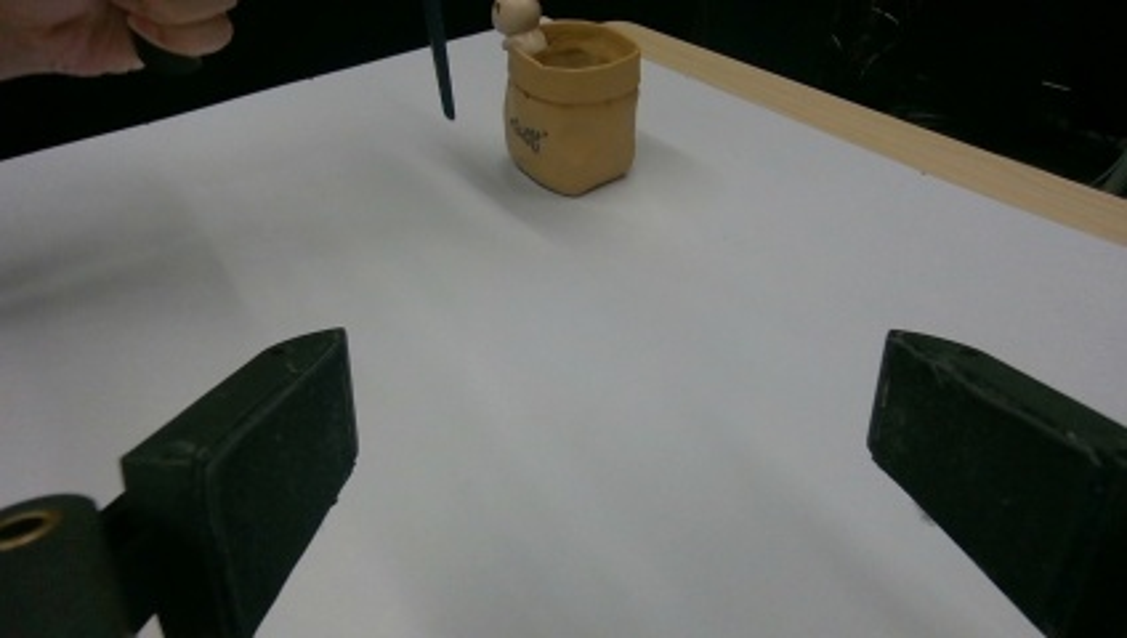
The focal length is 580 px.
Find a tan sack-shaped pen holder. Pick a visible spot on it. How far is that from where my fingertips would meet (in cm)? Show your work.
Where the fingertips would meet: pixel (608, 351), depth: about 11.2 cm
Tan sack-shaped pen holder: pixel (572, 83), depth: about 29.6 cm
Forward = object depth - fingertip depth = 29.6 - 11.2 = 18.4 cm
Right of the fingertips: about -0.3 cm
Down from the fingertips: about -12.7 cm
Straight-line distance = sqrt(forward^2 + right^2 + down^2) = sqrt(18.4^2 + (-0.3)^2 + (-12.7)^2) = 22.4 cm
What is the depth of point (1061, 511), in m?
0.063
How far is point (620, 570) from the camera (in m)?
0.187
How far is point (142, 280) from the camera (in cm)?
30.2
